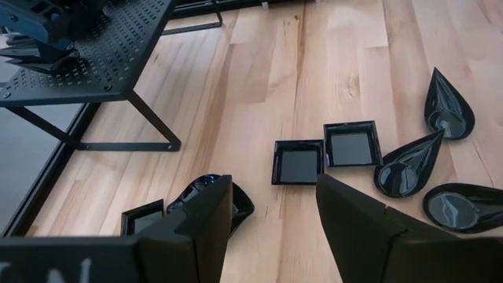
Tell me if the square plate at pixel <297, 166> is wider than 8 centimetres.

no

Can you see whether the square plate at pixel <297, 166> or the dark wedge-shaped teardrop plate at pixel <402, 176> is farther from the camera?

the square plate

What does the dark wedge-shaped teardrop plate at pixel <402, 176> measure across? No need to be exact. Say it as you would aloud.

five centimetres

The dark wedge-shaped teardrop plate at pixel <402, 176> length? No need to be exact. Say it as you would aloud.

seven centimetres

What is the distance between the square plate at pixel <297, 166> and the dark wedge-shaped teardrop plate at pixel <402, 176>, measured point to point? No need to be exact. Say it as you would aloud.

twelve centimetres

